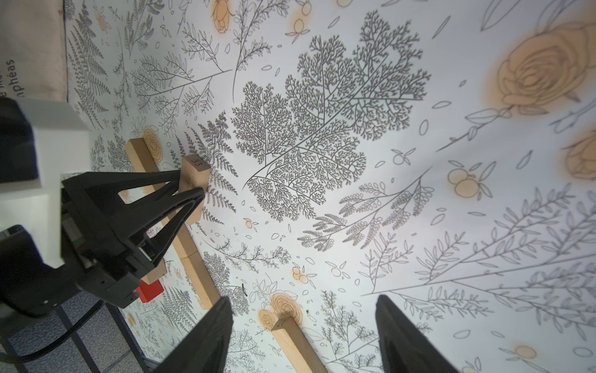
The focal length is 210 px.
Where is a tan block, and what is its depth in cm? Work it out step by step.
Pixel: (286, 332)
Edges: (286, 357), (308, 342)
Apparent size = √((308 - 286)² + (357 - 342)²) = 27 px
Actual size ≈ 2.8 cm
Distance from the camera = focal length × actual size / apparent size = 210 × 2.8 / 27 = 21.8 cm
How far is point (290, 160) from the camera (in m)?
0.162
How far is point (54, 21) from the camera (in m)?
0.275
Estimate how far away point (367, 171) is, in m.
0.135
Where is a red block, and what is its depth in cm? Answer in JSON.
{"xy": [151, 290], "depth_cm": 37.2}
